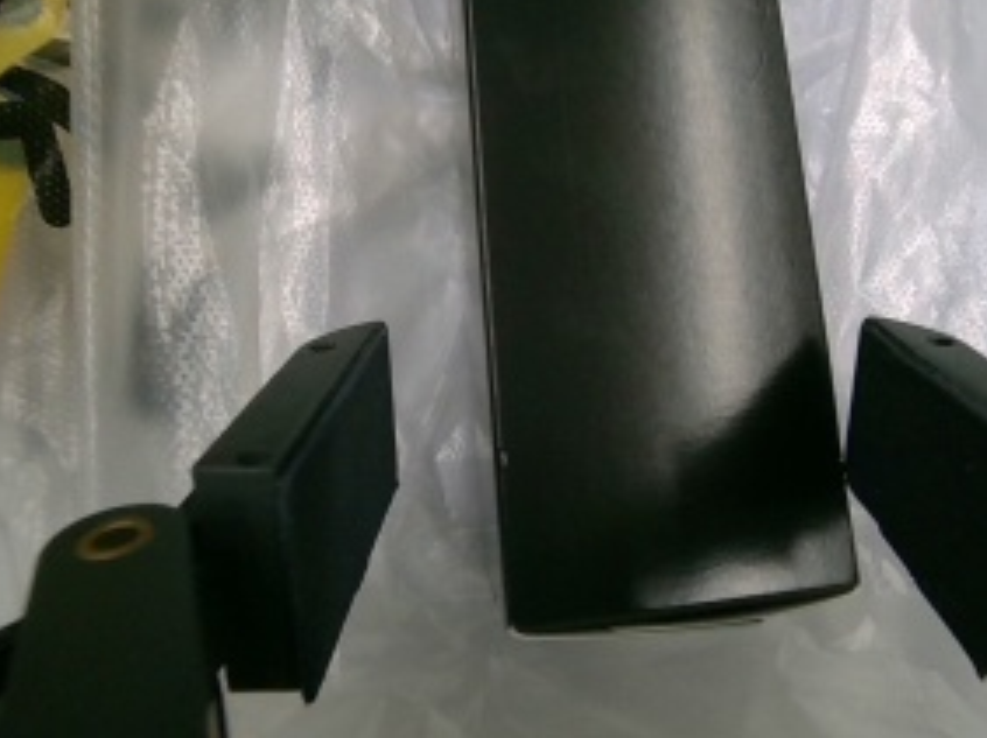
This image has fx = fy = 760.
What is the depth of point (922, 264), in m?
0.152
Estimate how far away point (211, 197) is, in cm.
13.0
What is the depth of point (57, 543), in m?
0.061
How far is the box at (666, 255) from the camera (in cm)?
10.6
